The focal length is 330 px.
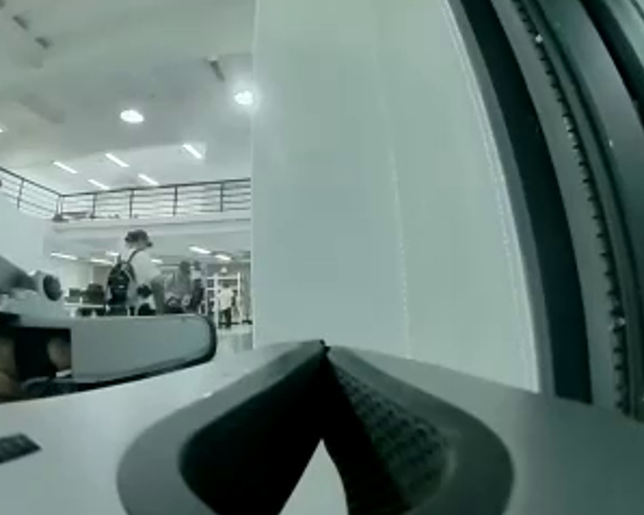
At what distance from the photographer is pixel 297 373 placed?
99 mm

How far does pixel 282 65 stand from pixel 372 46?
10.2cm

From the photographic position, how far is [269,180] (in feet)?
0.975

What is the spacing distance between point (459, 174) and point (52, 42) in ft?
8.431

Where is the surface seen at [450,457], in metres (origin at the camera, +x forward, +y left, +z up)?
(0.062, -0.025, -0.042)

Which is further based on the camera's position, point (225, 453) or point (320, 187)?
point (320, 187)

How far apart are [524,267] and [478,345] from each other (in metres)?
0.080

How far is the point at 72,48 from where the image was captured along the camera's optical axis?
1507mm

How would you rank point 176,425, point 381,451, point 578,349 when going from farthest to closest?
1. point 578,349
2. point 381,451
3. point 176,425

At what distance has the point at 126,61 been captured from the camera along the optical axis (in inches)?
59.20

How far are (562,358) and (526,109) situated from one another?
0.230 meters

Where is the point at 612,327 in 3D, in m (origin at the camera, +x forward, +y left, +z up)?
(0.206, -0.221, -0.066)

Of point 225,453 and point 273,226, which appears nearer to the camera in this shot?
point 225,453

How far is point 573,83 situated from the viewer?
8.40 inches

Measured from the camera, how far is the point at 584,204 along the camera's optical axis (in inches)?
8.56

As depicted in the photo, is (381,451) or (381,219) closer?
(381,451)

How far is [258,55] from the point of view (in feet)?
1.025

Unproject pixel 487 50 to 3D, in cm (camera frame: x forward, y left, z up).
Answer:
(27.1, -17.5, 20.9)

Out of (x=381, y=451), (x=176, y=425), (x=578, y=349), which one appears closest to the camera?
(x=176, y=425)

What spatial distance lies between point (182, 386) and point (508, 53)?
1.242 ft

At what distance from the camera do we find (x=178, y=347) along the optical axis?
164 millimetres

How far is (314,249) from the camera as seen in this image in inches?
11.36

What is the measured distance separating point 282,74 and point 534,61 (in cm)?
25.6
